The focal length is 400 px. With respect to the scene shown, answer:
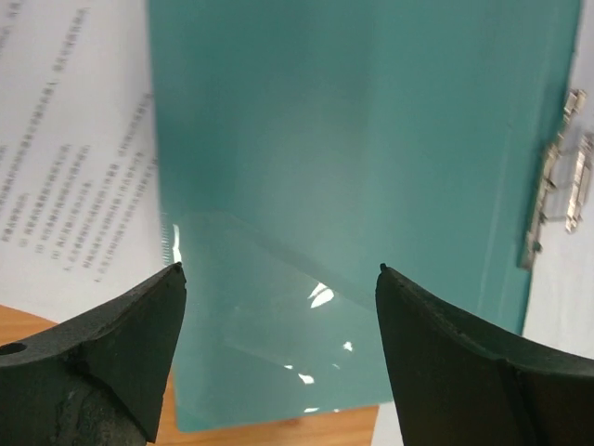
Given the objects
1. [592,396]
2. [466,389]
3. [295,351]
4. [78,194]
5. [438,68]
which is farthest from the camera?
[295,351]

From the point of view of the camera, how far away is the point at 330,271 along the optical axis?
273 millimetres

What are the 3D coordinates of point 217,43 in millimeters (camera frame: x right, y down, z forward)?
(-43, -97, 216)

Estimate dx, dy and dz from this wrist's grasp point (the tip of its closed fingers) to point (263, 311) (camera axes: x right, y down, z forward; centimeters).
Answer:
(-1.7, 4.0, 11.9)

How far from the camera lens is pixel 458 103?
10.40 inches

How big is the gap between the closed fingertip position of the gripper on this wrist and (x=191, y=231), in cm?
10.9

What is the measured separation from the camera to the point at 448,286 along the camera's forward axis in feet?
0.99

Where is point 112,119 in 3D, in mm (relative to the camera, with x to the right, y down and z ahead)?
(-99, -56, 212)

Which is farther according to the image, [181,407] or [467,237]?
[467,237]

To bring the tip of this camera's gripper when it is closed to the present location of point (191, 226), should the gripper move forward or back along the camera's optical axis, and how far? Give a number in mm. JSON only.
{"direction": "forward", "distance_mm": 90}

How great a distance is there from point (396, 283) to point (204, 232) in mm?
147

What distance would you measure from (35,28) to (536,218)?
341mm

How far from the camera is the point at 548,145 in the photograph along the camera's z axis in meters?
0.29

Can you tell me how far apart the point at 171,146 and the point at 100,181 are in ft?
0.14

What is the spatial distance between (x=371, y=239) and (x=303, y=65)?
12.0 centimetres

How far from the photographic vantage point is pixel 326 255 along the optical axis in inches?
10.59

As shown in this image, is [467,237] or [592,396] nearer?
[592,396]

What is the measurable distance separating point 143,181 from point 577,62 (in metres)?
0.30

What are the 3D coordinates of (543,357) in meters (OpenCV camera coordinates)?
(0.045, 0.024, 0.074)

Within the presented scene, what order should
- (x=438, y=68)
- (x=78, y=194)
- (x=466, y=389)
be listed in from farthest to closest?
1. (x=438, y=68)
2. (x=78, y=194)
3. (x=466, y=389)

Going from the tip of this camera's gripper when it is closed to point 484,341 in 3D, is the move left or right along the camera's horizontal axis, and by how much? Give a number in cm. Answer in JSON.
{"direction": "right", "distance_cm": 4.5}

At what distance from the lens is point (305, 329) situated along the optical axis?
0.921 ft

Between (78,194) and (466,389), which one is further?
(78,194)

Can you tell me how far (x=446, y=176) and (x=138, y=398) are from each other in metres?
0.24

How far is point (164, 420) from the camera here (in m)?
0.27

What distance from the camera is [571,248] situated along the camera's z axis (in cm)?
32.2

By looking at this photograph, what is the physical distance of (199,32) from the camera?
0.697ft
